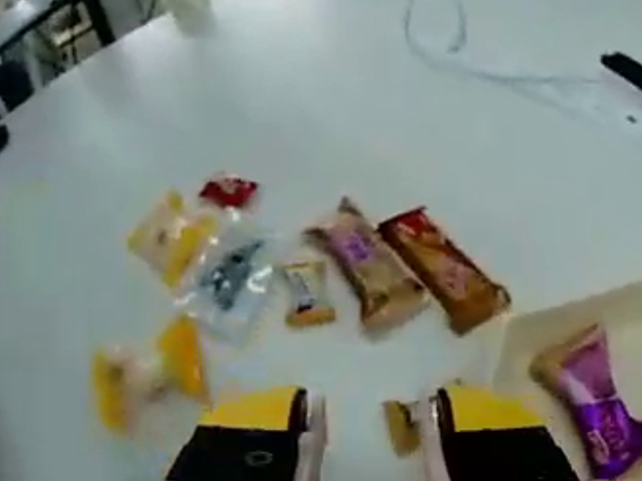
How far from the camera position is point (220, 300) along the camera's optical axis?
0.234 metres

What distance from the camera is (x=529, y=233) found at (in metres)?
0.237

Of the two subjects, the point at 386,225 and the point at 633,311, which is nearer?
the point at 633,311

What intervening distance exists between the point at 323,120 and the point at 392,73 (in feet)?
0.305

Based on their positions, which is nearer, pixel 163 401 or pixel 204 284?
pixel 163 401

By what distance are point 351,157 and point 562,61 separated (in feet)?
0.864

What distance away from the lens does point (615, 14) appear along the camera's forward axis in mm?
418

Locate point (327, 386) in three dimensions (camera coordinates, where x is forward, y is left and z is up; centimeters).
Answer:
(20.5, -0.2, -7.5)

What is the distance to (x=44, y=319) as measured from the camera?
256 mm

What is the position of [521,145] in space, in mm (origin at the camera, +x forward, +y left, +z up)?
(285, -153, 71)

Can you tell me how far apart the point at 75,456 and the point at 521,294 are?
0.924ft

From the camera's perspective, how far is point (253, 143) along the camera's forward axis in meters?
0.334

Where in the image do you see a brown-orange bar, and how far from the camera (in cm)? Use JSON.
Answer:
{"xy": [441, 268], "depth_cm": 22.2}

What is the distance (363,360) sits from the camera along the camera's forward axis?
0.690ft

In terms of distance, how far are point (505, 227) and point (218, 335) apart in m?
0.187

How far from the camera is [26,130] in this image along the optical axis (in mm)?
446

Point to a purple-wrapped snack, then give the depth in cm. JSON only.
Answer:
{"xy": [605, 401], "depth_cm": 14.5}

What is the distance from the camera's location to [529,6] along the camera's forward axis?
443 mm

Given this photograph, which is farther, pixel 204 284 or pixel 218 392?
pixel 204 284
